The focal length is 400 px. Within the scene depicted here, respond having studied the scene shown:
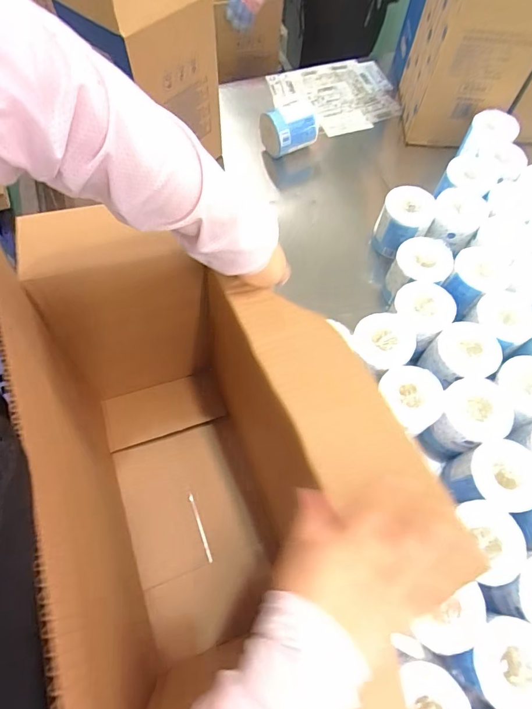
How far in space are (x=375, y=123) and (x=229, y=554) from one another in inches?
43.28

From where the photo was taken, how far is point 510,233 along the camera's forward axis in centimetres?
77.8

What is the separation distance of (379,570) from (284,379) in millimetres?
180

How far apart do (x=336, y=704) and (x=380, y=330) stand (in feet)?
1.689

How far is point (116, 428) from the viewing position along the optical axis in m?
0.664

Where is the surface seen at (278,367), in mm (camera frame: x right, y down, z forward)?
(12, 12, 397)

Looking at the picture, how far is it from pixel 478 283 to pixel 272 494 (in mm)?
513

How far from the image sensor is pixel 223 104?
1.158 metres

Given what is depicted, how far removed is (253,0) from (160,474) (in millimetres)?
1257

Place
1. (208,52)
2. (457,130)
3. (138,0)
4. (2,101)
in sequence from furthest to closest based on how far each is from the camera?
(457,130), (208,52), (138,0), (2,101)

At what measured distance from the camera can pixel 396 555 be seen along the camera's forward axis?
11.39 inches

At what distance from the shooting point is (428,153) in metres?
1.040

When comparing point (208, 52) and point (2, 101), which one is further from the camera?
point (208, 52)

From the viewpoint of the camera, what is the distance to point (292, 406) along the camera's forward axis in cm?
37.8

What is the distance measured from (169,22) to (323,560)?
0.840 meters

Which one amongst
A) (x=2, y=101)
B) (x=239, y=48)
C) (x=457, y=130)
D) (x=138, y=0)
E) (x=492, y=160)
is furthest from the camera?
(x=239, y=48)

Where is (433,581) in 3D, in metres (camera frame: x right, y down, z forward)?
(0.119, 0.162, 0.285)

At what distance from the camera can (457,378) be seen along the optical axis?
2.076 ft

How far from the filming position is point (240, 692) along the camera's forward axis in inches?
8.92

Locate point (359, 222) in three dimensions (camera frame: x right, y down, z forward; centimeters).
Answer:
(24.5, -34.6, 104.7)

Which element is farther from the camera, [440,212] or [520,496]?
[440,212]

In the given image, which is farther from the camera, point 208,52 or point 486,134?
point 486,134

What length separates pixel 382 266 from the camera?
901 mm
